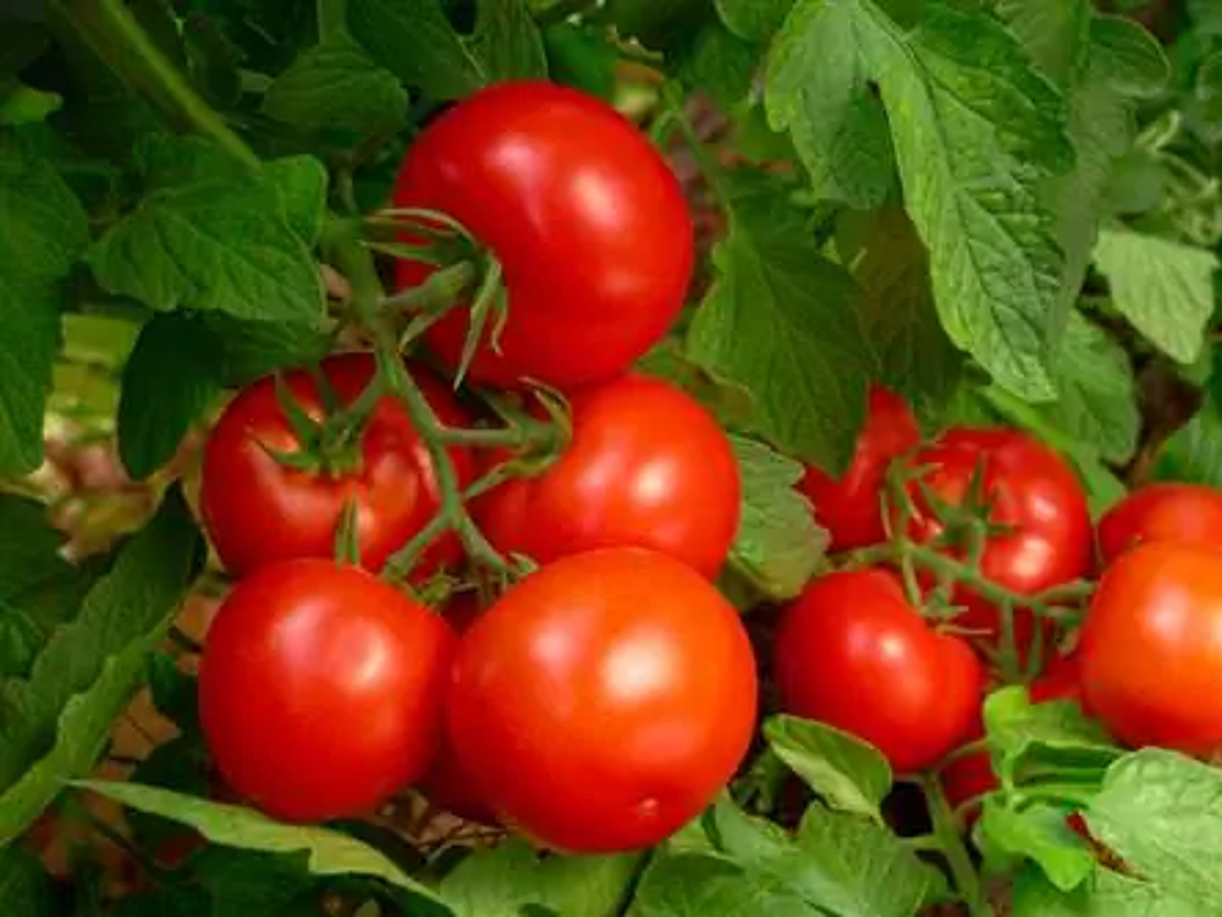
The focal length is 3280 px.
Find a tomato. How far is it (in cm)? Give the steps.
Pixel: (604, 700)
Edge pixels: (480, 794), (730, 607)
Size in the image = √((730 - 480)² + (794 - 607)²) = 312 px
Actual size ≈ 7.1 cm
Depth = focal length × actual size / size in the image = 3280 × 7.1 / 312 = 74.6 cm
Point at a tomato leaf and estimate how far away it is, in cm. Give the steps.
Pixel: (265, 835)
Edge pixels: (75, 783), (438, 896)
Size in the image = √((438 - 75)² + (896 - 783)²) = 380 px
Actual size ≈ 8.6 cm
Depth = focal length × actual size / size in the image = 3280 × 8.6 / 380 = 74.2 cm
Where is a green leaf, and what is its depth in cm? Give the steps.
Pixel: (785, 340)
Edge pixels: (736, 205), (840, 472)
Size in the image = √((840 - 736)² + (472 - 205)²) = 287 px
Actual size ≈ 7.7 cm
Depth = focal length × actual size / size in the image = 3280 × 7.7 / 287 = 88.0 cm
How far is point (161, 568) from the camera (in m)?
0.83
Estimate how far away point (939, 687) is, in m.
0.88
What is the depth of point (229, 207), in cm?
76.8
